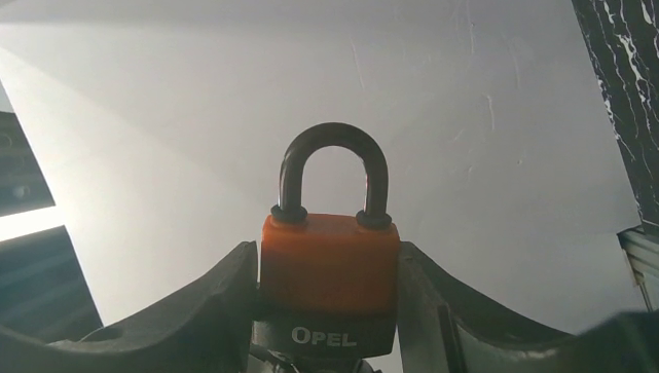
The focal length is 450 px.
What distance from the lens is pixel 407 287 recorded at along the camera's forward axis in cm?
11.3

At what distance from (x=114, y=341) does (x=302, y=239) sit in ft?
0.238

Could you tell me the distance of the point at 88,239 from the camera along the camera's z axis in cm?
83.6

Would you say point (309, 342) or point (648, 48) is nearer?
point (309, 342)

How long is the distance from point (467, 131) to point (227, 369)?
2.308ft

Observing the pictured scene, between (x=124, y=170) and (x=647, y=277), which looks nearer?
(x=647, y=277)

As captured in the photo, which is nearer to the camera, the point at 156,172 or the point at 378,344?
the point at 378,344

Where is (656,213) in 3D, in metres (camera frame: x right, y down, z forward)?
(0.463, 0.038, 0.620)

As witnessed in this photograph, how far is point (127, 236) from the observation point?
0.827 metres

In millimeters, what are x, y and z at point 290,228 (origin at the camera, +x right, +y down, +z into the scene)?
(-12, 13, 136)

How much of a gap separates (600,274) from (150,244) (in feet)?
2.617

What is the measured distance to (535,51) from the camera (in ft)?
2.347

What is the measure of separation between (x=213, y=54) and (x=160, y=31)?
0.102 meters

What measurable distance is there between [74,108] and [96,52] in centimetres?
10.8

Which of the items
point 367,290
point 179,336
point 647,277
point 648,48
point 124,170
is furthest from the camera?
point 124,170

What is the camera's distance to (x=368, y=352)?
140mm

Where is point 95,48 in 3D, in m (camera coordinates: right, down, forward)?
(-0.414, -0.244, 0.790)

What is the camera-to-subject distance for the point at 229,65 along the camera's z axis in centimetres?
76.8

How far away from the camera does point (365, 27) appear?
2.420 feet

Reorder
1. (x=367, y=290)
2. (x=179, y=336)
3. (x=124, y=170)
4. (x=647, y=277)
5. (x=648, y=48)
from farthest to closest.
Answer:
(x=124, y=170) > (x=647, y=277) > (x=648, y=48) > (x=367, y=290) > (x=179, y=336)

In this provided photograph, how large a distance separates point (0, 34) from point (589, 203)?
1076 mm

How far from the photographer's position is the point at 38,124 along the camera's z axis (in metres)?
0.821

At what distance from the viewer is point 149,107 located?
0.793 meters
